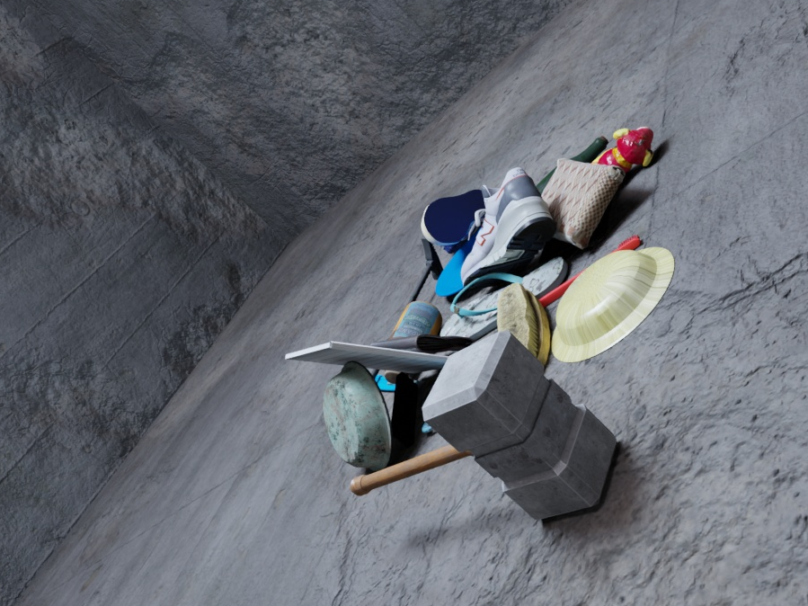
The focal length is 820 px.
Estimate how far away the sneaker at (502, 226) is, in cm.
125.2
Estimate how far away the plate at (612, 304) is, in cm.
98.5
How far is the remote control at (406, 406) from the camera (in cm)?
117.6
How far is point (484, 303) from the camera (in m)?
1.195
